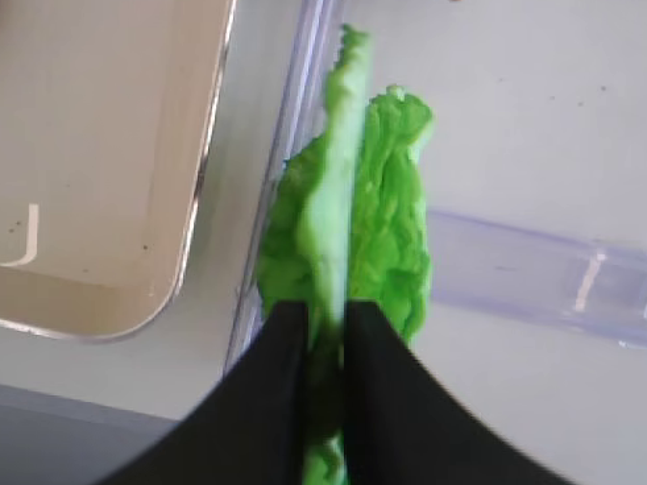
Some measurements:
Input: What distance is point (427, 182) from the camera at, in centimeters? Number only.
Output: 23.1
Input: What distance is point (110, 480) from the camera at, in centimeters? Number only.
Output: 6.3
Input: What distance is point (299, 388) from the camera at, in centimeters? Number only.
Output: 9.9
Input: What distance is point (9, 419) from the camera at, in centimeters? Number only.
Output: 25.1
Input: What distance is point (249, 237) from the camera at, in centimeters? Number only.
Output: 23.4
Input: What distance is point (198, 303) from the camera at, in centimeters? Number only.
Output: 24.0
